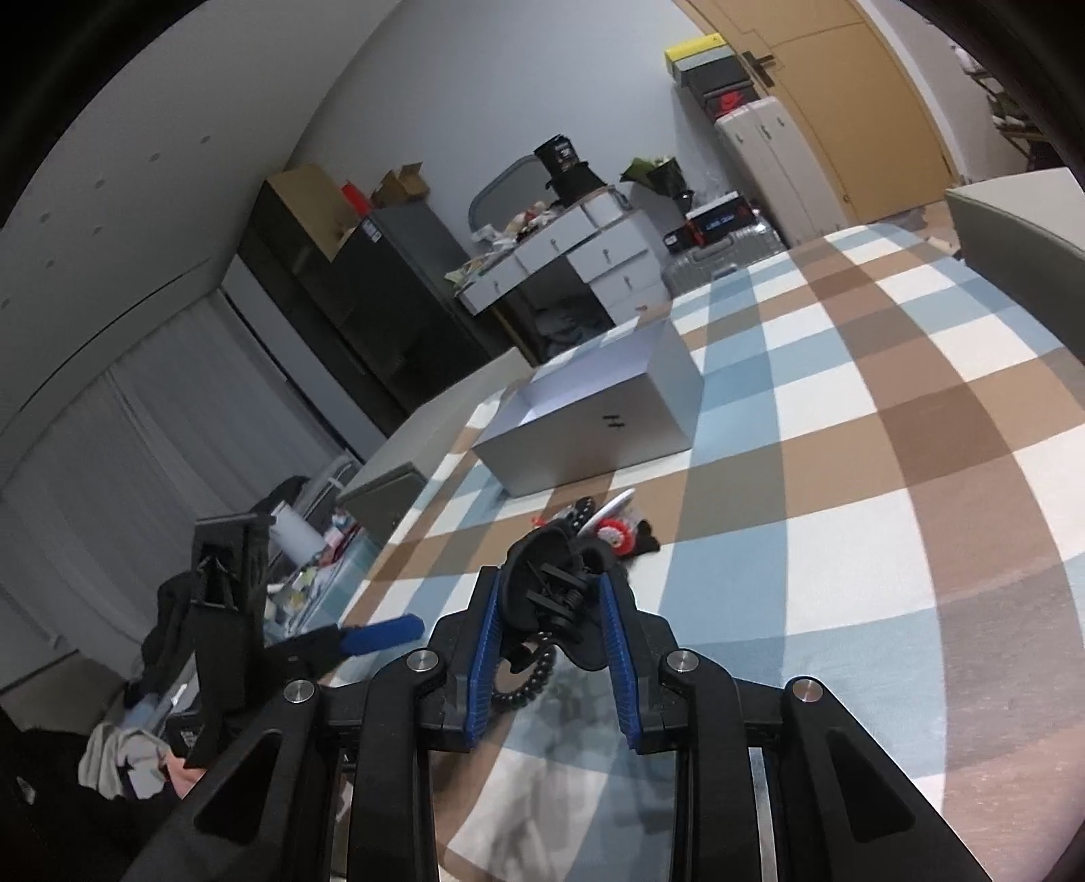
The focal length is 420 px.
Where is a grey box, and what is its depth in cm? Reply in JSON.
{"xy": [623, 406], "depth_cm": 27.4}
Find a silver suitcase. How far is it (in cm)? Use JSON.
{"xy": [755, 243], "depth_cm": 116.3}
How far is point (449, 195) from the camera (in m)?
2.031
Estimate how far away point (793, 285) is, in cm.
37.3
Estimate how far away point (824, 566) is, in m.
0.147
